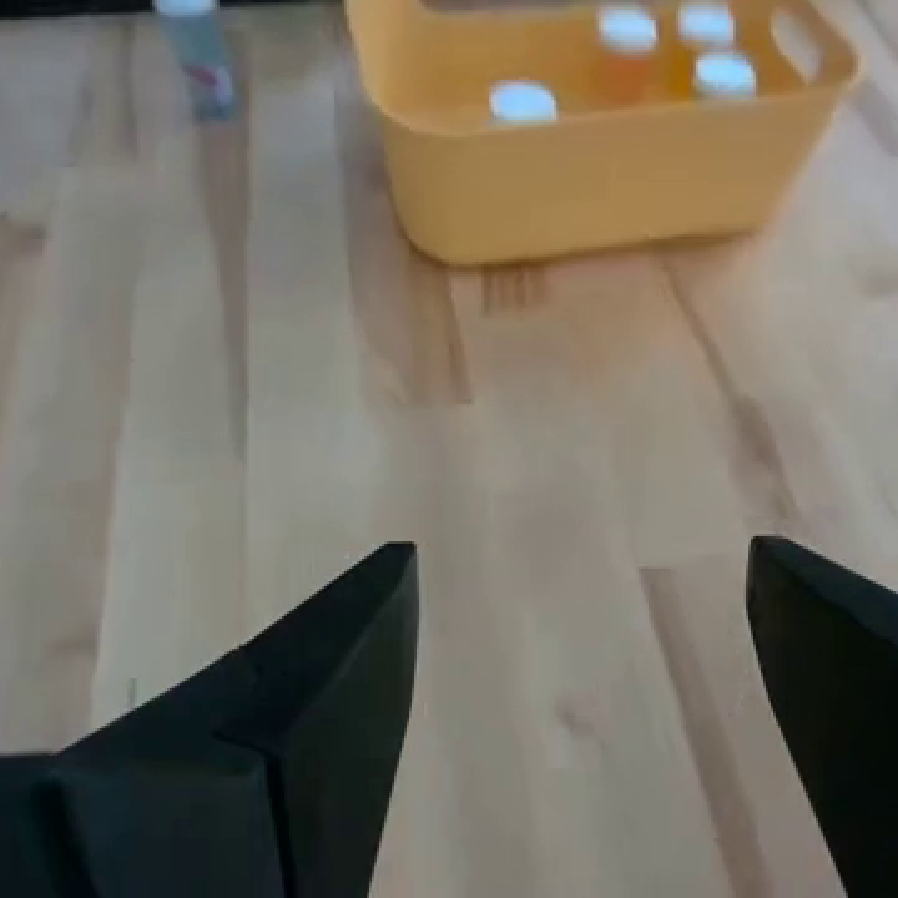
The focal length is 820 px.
Q1. Pushing the bottle at [624, 76] rightward: does that bring it nearer the image centre?
A: yes
B: no
A1. B

Q2. Using clock directions with 12 straight ahead, is the bottle at [624, 76] nearer 9 o'clock or 3 o'clock for someone in front of the camera facing it?
A: 9 o'clock
B: 3 o'clock
A2. A

